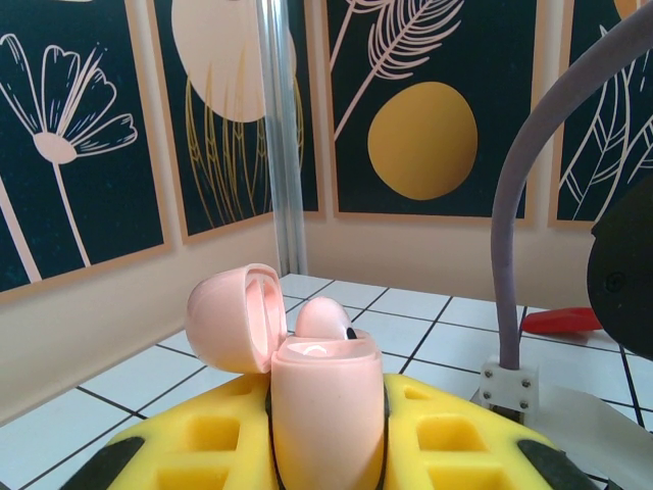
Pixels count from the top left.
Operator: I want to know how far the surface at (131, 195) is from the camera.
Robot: around 50.9 cm
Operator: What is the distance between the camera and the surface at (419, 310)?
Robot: around 56.2 cm
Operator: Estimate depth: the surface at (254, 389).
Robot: around 8.2 cm
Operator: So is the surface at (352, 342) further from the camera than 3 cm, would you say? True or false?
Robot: true
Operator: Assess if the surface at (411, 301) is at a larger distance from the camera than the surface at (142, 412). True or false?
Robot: true
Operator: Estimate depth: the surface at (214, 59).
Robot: around 61.1 cm
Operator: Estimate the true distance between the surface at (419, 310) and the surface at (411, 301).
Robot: around 3.5 cm
